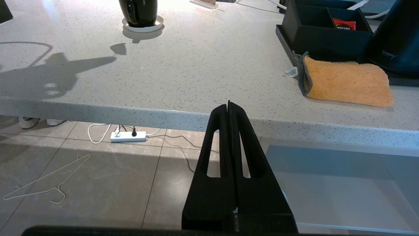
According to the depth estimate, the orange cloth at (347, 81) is 352 mm from the camera.
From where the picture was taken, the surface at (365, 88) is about 346 mm away.
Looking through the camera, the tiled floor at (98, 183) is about 1135 mm away.
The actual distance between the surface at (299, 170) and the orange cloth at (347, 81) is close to 425 mm.
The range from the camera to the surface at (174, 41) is 468 mm.
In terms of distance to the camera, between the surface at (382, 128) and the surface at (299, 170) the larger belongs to the surface at (299, 170).
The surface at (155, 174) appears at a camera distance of 1184 mm.
